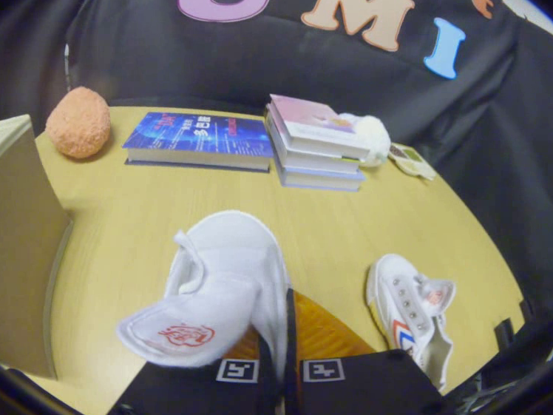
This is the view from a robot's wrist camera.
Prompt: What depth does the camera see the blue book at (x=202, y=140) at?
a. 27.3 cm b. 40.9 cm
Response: b

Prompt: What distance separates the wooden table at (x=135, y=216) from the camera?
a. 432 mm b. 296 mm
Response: b

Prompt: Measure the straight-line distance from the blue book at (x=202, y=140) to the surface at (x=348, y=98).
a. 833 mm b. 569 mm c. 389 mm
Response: b

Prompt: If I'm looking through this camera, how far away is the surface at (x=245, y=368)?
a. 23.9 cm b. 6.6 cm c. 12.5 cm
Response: b

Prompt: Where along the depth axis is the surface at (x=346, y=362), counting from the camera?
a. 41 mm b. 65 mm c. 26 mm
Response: b

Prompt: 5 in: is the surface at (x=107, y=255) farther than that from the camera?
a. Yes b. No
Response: a

